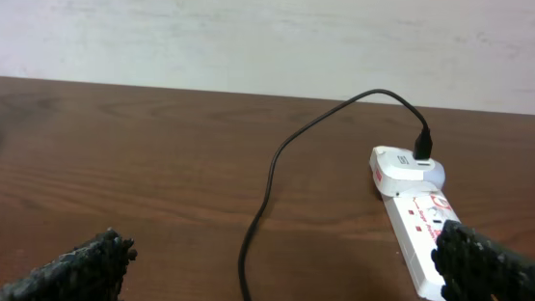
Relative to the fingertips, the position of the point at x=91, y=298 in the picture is lower.
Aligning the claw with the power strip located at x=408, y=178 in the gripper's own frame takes 14 centimeters to the right and 10 centimeters down.
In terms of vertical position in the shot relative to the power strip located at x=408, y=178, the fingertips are further down.
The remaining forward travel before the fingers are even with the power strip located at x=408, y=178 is 20 centimeters.
